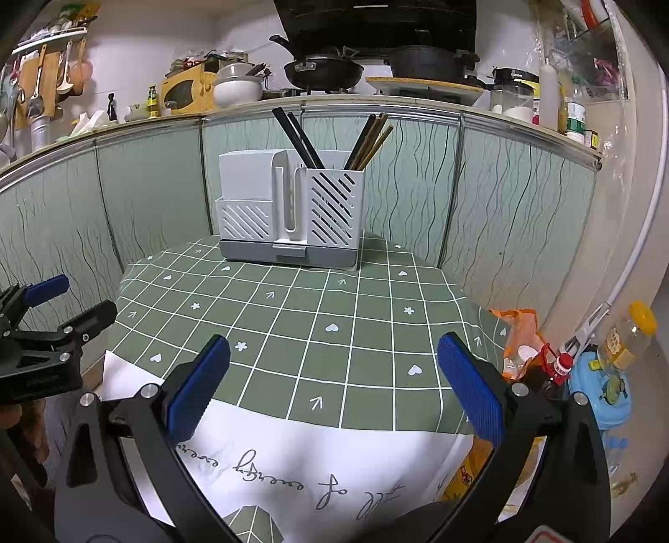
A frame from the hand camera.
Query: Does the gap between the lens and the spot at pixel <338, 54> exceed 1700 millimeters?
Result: No
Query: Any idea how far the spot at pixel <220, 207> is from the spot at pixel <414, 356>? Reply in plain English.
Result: The 3D distance between the spot at pixel <220, 207> and the spot at pixel <414, 356> comes to 359 millimeters.
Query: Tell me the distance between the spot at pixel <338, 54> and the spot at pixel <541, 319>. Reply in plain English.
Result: As the crow flies, the spot at pixel <338, 54> to the spot at pixel <541, 319> is 1196 millimeters.
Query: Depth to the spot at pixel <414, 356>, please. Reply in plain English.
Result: The depth of the spot at pixel <414, 356> is 265 millimeters.
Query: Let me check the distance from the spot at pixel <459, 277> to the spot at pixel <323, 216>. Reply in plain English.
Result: The actual distance between the spot at pixel <459, 277> and the spot at pixel <323, 216> is close to 504 millimeters.
